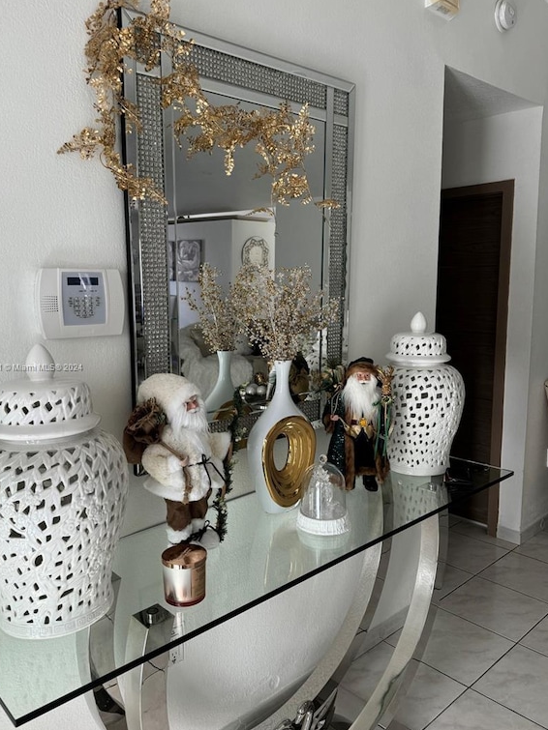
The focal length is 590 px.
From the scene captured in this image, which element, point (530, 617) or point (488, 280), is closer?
point (530, 617)

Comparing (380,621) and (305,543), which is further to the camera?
(380,621)

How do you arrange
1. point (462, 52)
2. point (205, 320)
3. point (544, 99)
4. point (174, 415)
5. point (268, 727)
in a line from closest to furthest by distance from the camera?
point (174, 415)
point (205, 320)
point (268, 727)
point (462, 52)
point (544, 99)

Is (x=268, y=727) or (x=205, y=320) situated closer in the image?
(x=205, y=320)

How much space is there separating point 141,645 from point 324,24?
1.65 meters

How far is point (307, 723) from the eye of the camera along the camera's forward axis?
161 centimetres

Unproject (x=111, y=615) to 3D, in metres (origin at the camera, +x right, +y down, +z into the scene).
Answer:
(-0.29, 0.45, 1.05)

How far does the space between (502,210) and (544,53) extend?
2.36 feet

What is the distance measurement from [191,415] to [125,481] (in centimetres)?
18

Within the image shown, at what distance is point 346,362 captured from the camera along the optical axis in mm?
1853

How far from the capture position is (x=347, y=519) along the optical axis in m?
1.41

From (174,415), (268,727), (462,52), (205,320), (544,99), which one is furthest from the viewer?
(544,99)

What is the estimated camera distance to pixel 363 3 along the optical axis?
1.79m

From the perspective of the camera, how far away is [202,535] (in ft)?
4.09

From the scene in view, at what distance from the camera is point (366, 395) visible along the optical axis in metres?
1.48

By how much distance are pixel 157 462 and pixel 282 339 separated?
451 mm

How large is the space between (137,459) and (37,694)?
0.42 metres

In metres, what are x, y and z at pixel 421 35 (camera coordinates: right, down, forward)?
(0.50, -1.13, 2.02)

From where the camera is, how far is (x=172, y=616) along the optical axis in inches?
41.6

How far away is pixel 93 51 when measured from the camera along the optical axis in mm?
1184

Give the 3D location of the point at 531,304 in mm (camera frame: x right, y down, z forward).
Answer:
(1294, -306, 2982)

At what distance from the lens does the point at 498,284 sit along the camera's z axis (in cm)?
317

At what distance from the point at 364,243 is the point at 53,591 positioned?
1385mm
